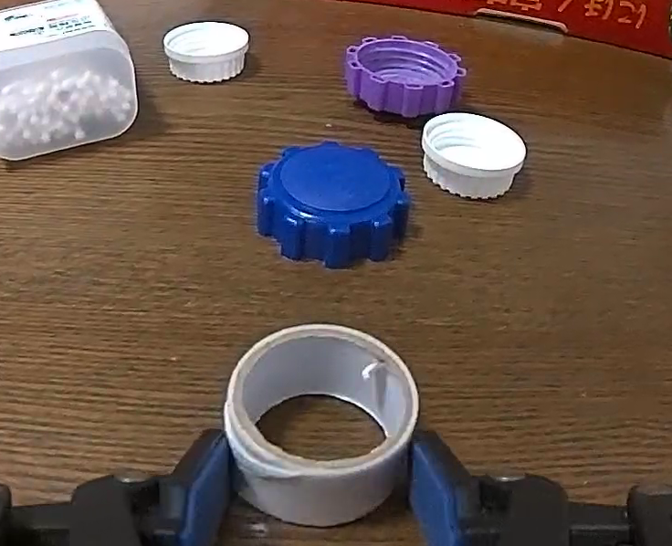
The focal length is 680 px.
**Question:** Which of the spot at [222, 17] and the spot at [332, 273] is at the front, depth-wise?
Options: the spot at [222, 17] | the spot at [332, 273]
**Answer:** the spot at [332, 273]

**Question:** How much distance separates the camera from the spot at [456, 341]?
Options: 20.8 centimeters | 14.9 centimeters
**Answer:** 20.8 centimeters

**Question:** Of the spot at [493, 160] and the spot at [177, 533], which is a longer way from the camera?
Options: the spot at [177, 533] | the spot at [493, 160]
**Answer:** the spot at [493, 160]

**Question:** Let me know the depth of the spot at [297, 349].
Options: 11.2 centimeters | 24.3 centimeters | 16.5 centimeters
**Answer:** 16.5 centimeters

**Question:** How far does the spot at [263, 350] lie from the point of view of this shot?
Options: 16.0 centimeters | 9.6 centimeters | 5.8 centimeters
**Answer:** 16.0 centimeters

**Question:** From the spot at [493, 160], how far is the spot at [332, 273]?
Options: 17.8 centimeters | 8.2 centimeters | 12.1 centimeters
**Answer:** 8.2 centimeters

